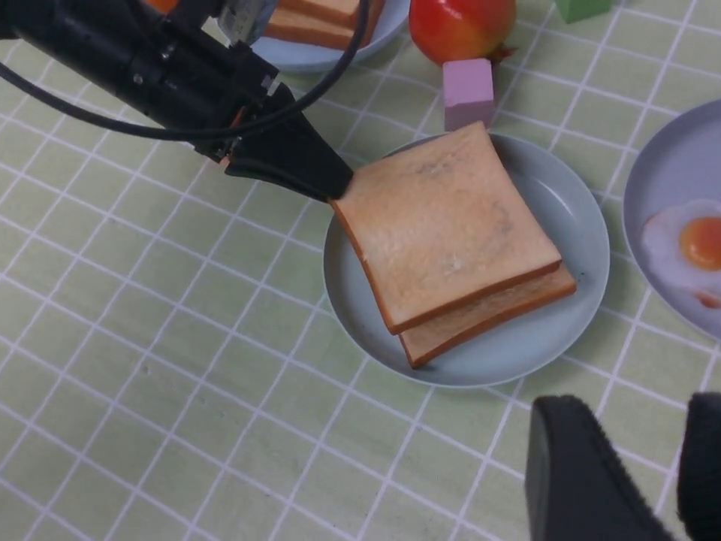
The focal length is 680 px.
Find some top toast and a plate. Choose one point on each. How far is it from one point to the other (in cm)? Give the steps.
Top toast: pixel (450, 239), depth ≈ 42.7 cm
Plate: pixel (716, 155), depth ≈ 46.1 cm
Gap across the image ≈ 19.3 cm
Depth gap = 46.1 - 42.7 = 3.4 cm
Distance = sqrt(gap across the image^2 + depth gap^2) = sqrt(19.3^2 + 3.4^2) = 19.6 cm
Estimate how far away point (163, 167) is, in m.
0.55
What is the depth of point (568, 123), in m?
0.49
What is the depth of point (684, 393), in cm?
40.7
